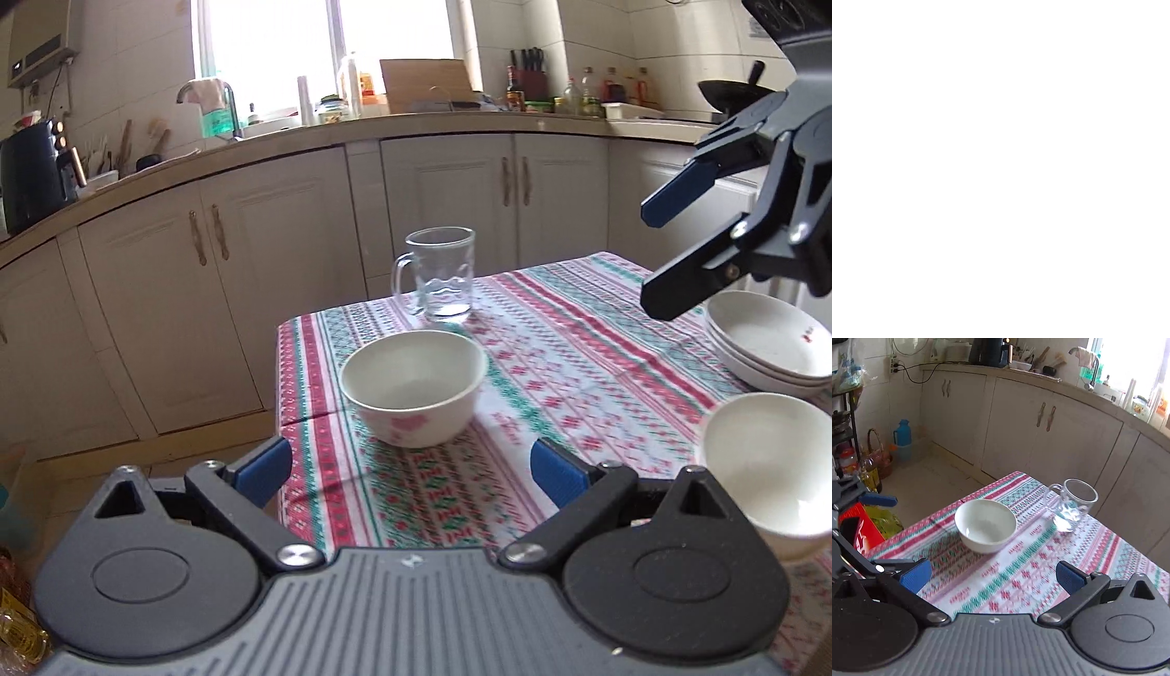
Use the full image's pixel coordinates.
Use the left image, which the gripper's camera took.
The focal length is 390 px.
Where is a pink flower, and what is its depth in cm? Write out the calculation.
Location: (411, 424)
Edge pixels: (393, 426), (427, 421)
Size in pixels = √((427 − 393)² + (426 − 421)²) = 34 px
Actual size ≈ 2.3 cm
Distance = focal length × actual size / size in pixels = 390 × 2.3 / 34 = 26.4 cm
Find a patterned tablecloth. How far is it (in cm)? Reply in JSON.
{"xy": [547, 364], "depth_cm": 35.9}
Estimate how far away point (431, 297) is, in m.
0.45
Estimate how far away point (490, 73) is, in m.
1.24
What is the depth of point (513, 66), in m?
1.20
